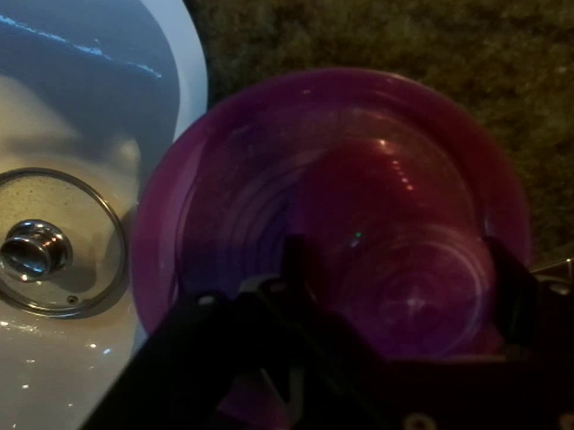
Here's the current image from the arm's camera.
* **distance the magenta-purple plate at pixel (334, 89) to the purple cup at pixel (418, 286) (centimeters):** 9.4
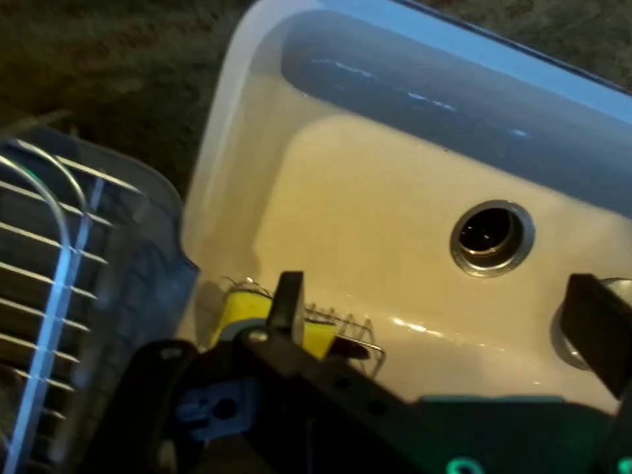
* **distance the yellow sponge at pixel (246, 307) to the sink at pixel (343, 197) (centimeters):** 20.2
